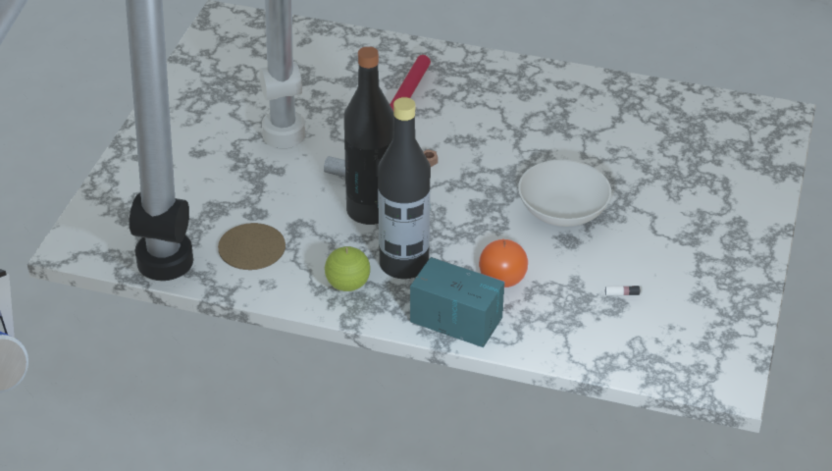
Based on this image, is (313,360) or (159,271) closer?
(159,271)

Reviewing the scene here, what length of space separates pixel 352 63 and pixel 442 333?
26.75 inches

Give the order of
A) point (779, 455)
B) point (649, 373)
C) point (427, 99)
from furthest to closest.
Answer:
point (779, 455) → point (427, 99) → point (649, 373)

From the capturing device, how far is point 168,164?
2335mm

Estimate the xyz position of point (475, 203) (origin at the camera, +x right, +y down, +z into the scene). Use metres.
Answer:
(0.094, -0.050, 2.576)

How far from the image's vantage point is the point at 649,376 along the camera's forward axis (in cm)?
230.2

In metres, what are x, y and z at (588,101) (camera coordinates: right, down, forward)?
(0.294, -0.228, 2.776)

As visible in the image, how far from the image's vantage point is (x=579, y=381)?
90.41 inches

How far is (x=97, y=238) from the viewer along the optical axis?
2.508 meters

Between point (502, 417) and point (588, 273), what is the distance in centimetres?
108.8

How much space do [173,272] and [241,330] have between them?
1.264 metres

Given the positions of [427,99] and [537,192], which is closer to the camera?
[537,192]

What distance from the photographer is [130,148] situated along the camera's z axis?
2672mm

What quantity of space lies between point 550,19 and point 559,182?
2084mm

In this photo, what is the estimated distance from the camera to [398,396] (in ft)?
11.595

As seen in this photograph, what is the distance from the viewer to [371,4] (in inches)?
183.22

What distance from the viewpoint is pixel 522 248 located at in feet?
7.922

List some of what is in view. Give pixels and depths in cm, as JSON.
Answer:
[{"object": "bottle", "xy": [403, 198], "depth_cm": 234.0}, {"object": "box", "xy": [456, 301], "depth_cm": 230.5}]
